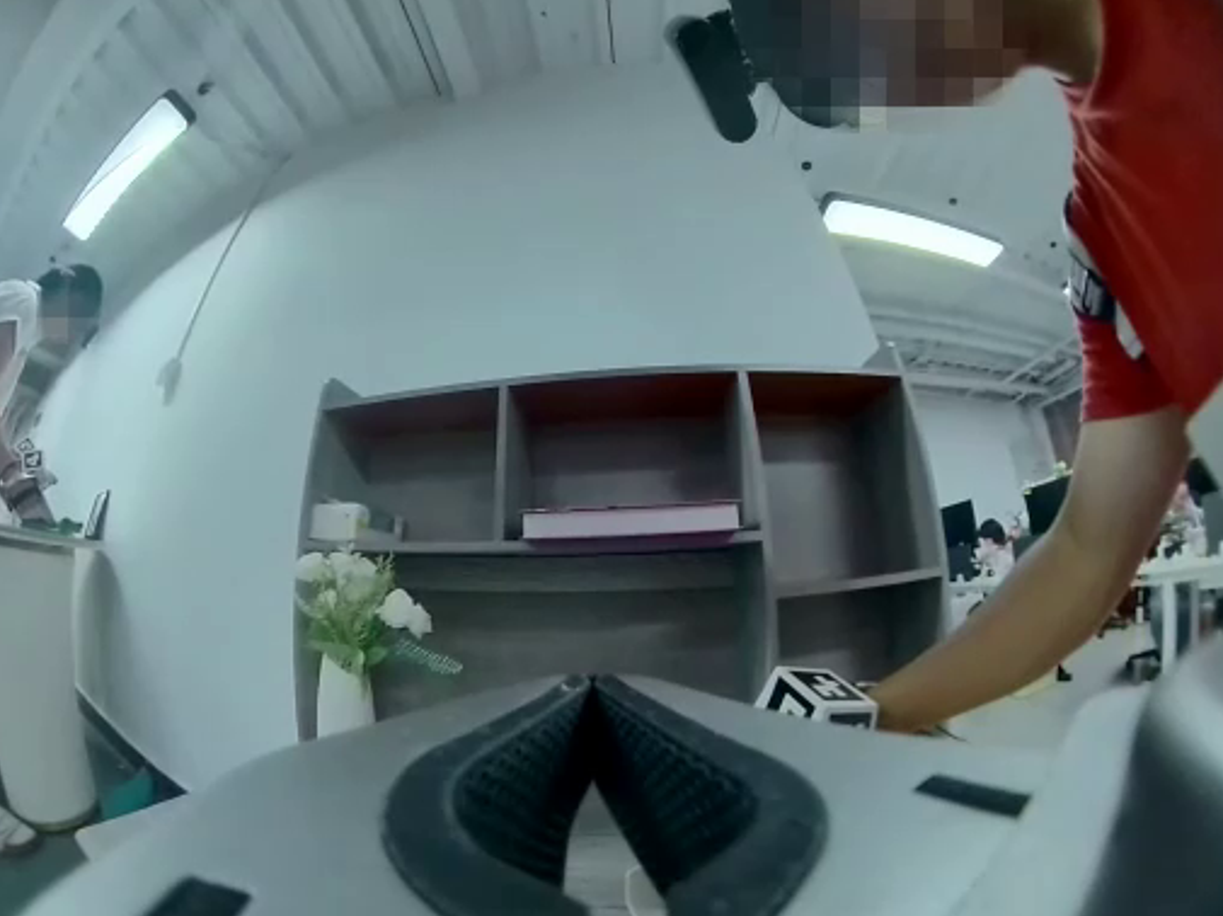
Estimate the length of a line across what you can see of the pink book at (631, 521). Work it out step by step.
Real size: about 23.9 cm
Opposite edges: (521, 527), (738, 516)
Size in pixels = sqrt((738 - 521)^2 + (527 - 516)^2) = 217 px
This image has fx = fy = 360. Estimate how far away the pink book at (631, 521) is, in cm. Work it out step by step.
Depth = focal length * real size / size in pixels = 360 * 23.9 / 217 = 39.6 cm
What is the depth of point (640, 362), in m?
0.607
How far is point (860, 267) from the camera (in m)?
1.911
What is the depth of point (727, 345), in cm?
59.6
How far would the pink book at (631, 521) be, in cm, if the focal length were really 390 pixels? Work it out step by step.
Depth = focal length * real size / size in pixels = 390 * 23.9 / 217 = 43.0 cm
